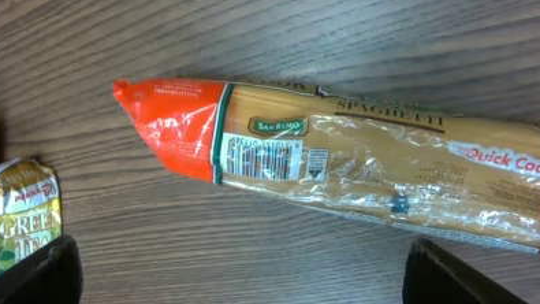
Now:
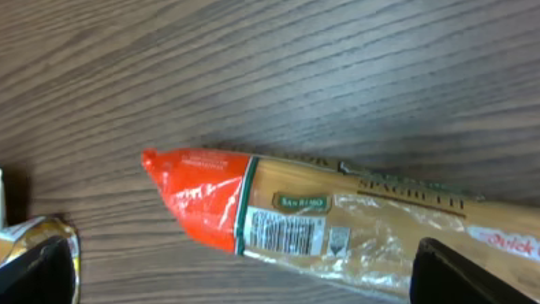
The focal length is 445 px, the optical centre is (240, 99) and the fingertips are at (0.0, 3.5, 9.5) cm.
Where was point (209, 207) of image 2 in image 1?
[183, 135]
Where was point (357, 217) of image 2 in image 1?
[335, 138]
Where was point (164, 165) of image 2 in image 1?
[136, 94]
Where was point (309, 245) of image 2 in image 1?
[287, 169]
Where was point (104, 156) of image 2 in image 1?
[78, 95]
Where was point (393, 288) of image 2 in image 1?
[372, 208]
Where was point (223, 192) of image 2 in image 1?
[198, 119]
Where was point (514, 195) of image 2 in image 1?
[494, 112]
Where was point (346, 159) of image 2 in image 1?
[325, 84]
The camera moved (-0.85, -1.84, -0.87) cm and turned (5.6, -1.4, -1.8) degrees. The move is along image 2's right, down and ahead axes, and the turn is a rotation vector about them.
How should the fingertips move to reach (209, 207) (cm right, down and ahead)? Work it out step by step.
In image 1: (183, 135)
Lens distortion: small
Corrected for the turn = (183, 135) rotated by (-5.6, 1.4, 1.8) degrees = (192, 177)
Shift in y = 177 - 207 = -30 px
Pixels from centre = 177 - 99 = 78 px
Depth = (focal length * move down - pixels from centre * move ahead) / shift = (445 * (-1.84) - 78 * (-0.87)) / (-30) = (-818.8 - (-67.86)) / (-30) = -750.94 / (-30) = 25.0 cm
Right of the camera = (x - centre x) * depth / focal length = (209 - 240) * 25.0 / 445 = -1.7 cm
Down from the camera = (y - centre y) * depth / focal length = (207 - 99) * 25.0 / 445 = 6.1 cm
From the fingertips = (right, down, depth) - fingertips = (-1.7, 6.1, 25.0) - (0.0, 3.5, 9.5) = (-1.7, 2.6, 15.5) cm
If I closed now, would that point be between the fingertips? no
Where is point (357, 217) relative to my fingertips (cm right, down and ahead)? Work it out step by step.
In image 1: (335, 138)
Lens distortion: small
Corrected for the turn = (335, 138) rotated by (-5.6, 1.4, 1.8) degrees = (346, 186)
Shift in y = 186 - 217 = -31 px
Pixels from centre = 186 - 99 = 87 px
Depth = (focal length * move down - pixels from centre * move ahead) / shift = (445 * (-1.84) - 87 * (-0.87)) / (-31) = (-818.8 - (-75.69)) / (-31) = -743.11 / (-31) = 24.0 cm
Right of the camera = (x - centre x) * depth / focal length = (357 - 240) * 24.0 / 445 = 6.3 cm
Down from the camera = (y - centre y) * depth / focal length = (217 - 99) * 24.0 / 445 = 6.4 cm
From the fingertips = (right, down, depth) - fingertips = (6.3, 6.4, 24.0) - (0.0, 3.5, 9.5) = (6.3, 2.9, 14.5) cm
If I closed now, would that point be between the fingertips? no
